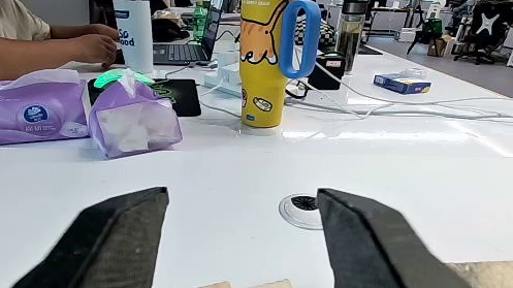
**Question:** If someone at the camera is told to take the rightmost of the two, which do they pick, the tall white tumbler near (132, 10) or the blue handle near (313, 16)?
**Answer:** The blue handle

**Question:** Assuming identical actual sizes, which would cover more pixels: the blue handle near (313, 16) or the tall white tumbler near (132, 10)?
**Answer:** The blue handle

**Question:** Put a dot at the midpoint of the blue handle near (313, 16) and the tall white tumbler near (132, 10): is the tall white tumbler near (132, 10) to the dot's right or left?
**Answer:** Left

